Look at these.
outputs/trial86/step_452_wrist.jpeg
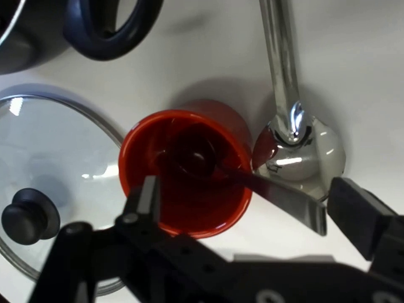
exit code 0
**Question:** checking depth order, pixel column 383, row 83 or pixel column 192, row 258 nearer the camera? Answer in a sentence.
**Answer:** Looking at pixel column 383, row 83 and pixel column 192, row 258, the camera sits closer to pixel column 192, row 258.

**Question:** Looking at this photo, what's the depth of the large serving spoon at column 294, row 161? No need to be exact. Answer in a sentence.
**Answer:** Seen from the camera, the large serving spoon at column 294, row 161 lies at a depth of 26 centimetres.

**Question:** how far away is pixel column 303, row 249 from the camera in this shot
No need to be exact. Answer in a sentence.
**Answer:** The camera is separated from pixel column 303, row 249 by 30 centimetres.

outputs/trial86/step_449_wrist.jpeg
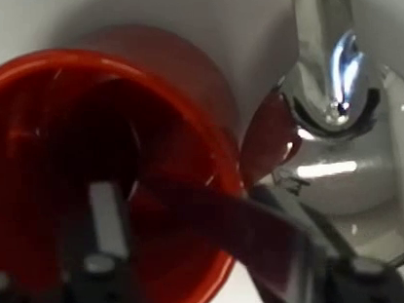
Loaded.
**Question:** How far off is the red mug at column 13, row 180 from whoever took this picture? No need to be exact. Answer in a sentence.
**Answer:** The range from the camera to the red mug at column 13, row 180 is 24 centimetres.

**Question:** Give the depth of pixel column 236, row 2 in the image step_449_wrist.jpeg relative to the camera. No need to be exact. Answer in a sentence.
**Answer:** Seen from the camera, pixel column 236, row 2 in the image step_449_wrist.jpeg lies at a depth of 26 centimetres.

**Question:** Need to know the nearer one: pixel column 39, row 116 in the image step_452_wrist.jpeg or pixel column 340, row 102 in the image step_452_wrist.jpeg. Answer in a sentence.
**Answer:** When pixel column 39, row 116 in the image step_452_wrist.jpeg and pixel column 340, row 102 in the image step_452_wrist.jpeg are compared by distance to the camera, the closer is pixel column 340, row 102 in the image step_452_wrist.jpeg.

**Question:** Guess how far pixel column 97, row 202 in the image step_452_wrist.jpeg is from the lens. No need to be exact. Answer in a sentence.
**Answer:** The camera depth at pixel column 97, row 202 in the image step_452_wrist.jpeg is 33 centimetres.

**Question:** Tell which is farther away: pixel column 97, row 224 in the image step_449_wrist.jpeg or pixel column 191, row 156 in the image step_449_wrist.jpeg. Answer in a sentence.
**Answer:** From the camera's viewpoint, the farther of pixel column 97, row 224 in the image step_449_wrist.jpeg and pixel column 191, row 156 in the image step_449_wrist.jpeg is pixel column 191, row 156 in the image step_449_wrist.jpeg.

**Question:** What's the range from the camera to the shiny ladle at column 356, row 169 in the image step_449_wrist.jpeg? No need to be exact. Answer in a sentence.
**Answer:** Looking through the camera, the shiny ladle at column 356, row 169 in the image step_449_wrist.jpeg is about 27 centimetres away.

